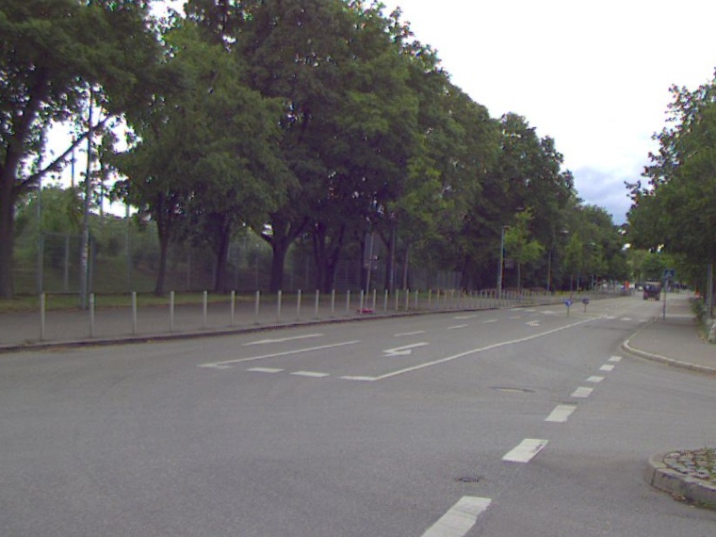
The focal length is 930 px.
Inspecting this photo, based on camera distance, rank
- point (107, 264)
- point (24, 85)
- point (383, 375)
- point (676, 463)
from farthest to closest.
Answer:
point (107, 264), point (24, 85), point (383, 375), point (676, 463)

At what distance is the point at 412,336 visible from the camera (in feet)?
76.4

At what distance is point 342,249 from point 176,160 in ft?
123

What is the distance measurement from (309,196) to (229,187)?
44.7 feet

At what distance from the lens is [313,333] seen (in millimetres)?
22872

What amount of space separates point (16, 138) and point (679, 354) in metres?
19.0

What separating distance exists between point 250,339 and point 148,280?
19435 mm

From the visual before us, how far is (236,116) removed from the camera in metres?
32.6

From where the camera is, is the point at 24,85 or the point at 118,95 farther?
the point at 118,95

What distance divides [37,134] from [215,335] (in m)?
14.1

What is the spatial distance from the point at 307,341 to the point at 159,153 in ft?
50.8

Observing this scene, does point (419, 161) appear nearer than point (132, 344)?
No

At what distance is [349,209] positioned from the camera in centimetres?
5228

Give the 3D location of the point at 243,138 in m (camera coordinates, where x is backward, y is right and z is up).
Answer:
(-34.05, -4.20, 4.56)

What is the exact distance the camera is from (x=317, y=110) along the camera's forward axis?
41.4 meters

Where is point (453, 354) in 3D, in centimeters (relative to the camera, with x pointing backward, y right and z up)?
(-1924, 198, -174)

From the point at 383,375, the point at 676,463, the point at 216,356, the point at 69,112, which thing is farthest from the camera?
the point at 69,112

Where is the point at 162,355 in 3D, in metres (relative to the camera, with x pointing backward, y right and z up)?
(-16.24, -3.46, -1.48)

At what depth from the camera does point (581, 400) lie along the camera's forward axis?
40.7ft

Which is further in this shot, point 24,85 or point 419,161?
point 419,161

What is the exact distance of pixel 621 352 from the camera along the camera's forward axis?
2258 cm

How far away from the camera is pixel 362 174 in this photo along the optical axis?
51517 millimetres

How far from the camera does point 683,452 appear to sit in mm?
7903
